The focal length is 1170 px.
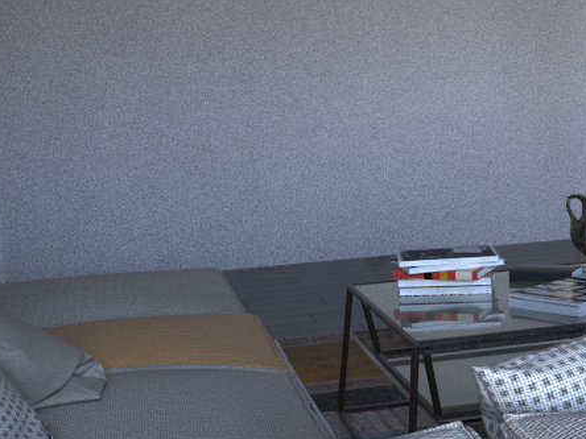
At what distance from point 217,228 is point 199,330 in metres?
3.24

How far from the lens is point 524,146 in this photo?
6312 millimetres

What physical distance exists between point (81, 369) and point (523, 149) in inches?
172

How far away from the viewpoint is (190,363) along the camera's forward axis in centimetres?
259

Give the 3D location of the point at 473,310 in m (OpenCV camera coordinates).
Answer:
(0.44, 0.22, 2.85)

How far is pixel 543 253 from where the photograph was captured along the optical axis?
19.6 ft

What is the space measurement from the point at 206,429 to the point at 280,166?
13.6 feet

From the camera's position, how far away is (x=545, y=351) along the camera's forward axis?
1.29m

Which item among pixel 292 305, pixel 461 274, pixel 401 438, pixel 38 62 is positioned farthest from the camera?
pixel 38 62

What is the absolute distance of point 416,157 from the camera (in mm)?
6230

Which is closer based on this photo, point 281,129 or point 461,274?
point 461,274

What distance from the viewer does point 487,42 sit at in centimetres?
622

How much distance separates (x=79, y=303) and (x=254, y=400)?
126cm

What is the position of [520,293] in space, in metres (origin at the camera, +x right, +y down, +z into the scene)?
(0.56, 0.18, 2.85)

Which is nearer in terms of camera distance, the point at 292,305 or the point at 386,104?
the point at 292,305

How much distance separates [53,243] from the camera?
19.7 ft

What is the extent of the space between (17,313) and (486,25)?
142 inches

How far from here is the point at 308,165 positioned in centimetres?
615

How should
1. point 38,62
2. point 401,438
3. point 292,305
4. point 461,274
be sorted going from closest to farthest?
point 401,438
point 461,274
point 292,305
point 38,62

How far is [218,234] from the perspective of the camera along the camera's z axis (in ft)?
20.1

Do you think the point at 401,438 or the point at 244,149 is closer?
the point at 401,438

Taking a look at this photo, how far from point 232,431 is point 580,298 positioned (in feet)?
3.52

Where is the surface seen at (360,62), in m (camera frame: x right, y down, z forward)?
(0.36, -0.81, 6.13)
